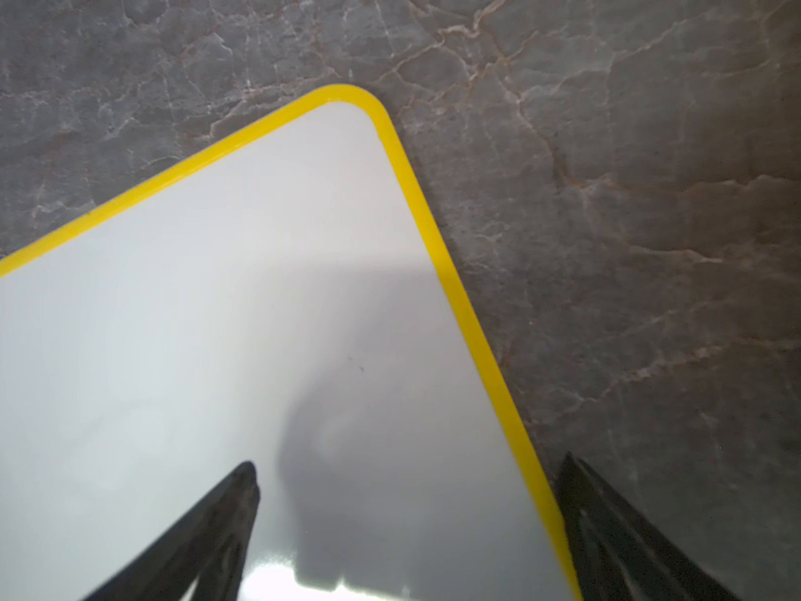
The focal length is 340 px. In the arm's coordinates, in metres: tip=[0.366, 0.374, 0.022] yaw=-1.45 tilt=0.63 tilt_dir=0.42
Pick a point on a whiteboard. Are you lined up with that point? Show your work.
Whiteboard: at (244, 316)
Spot straight below the gripper: (414, 470)
Gap right in the picture ≈ -0.060 m
Gap up in the picture ≈ 0.046 m
Picture right, in the arm's axes = (cos(yaw), sin(yaw)) = (cos(-1.45), sin(-1.45)) = (0.121, -0.993)
Picture up, in the arm's axes = (-sin(yaw), cos(yaw)) = (0.993, 0.121)
Move = gap right × picture right + gap up × picture up = -0.060 × (0.121, -0.993) + 0.046 × (0.993, 0.121) = (0.038, 0.065) m
Goal = tip + move = (0.366, 0.374) + (0.038, 0.065) = (0.404, 0.439) m
Distance to move = √(0.038² + 0.065²) = 0.075 m
Lined up (within 0.02 m)? 0.075 ≥ 0.02, so no
